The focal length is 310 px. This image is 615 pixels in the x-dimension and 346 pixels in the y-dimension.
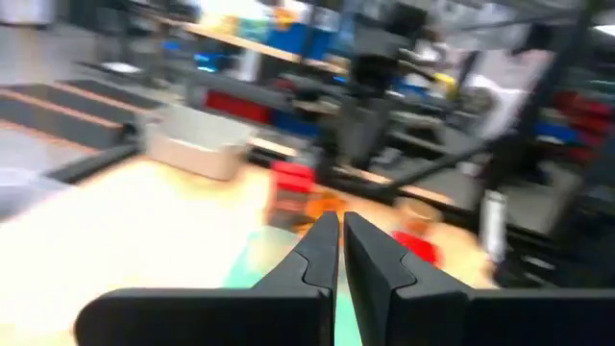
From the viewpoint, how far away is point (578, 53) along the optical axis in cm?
55.6

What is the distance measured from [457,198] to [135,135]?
79.5 centimetres

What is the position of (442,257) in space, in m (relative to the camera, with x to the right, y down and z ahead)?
(0.246, 0.151, 0.576)

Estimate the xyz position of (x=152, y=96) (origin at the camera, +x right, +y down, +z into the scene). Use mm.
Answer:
(-1770, -891, 3477)

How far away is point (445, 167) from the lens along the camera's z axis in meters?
0.68

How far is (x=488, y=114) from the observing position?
3.86 metres

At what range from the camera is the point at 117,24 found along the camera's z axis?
3.61m

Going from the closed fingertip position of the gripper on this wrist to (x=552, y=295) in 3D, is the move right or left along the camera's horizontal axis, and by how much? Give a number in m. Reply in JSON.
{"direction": "right", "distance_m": 0.017}

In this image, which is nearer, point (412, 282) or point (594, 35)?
point (412, 282)

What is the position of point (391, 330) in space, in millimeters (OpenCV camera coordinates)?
(16, 30, 60)

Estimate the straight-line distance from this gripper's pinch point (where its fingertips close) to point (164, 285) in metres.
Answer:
0.32

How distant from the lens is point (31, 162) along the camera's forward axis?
1901mm

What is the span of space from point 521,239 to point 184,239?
2.326 ft

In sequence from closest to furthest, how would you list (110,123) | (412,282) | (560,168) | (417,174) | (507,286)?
(412,282), (507,286), (417,174), (110,123), (560,168)

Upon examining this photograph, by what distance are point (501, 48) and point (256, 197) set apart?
4343 millimetres

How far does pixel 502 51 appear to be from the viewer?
379.1 cm

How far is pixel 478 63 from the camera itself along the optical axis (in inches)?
154.17

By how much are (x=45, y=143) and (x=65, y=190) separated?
238.9 cm

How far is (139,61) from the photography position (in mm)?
3757

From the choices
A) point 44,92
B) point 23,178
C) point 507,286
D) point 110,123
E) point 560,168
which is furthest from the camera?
point 560,168

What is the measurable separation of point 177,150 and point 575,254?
2.909ft

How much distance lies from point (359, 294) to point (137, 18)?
14.636ft

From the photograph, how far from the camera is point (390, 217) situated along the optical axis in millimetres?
659

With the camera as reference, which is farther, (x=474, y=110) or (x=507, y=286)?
(x=474, y=110)

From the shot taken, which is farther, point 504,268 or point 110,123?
point 110,123

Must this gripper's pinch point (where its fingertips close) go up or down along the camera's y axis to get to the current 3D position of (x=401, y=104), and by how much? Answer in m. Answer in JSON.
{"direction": "up", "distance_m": 0.102}

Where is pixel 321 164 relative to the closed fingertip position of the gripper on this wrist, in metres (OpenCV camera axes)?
(0.016, -0.044, 0.594)
